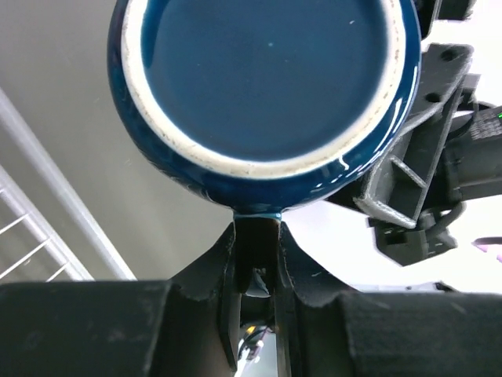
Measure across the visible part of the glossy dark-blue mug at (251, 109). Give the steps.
True size ≈ 7.9 cm
Opposite edges: (117, 109), (409, 109)
Size in the image = 409 - 117 = 292 px
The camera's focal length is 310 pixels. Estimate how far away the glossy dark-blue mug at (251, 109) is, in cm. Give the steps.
Distance from the camera = focal length × true size / size in the image = 310 × 7.9 / 292 = 8.4 cm
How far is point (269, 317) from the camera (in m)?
0.519
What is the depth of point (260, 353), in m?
0.619
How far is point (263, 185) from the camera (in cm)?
7.9
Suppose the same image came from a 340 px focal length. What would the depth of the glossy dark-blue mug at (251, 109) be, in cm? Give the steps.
Distance from the camera = focal length × true size / size in the image = 340 × 7.9 / 292 = 9.2 cm
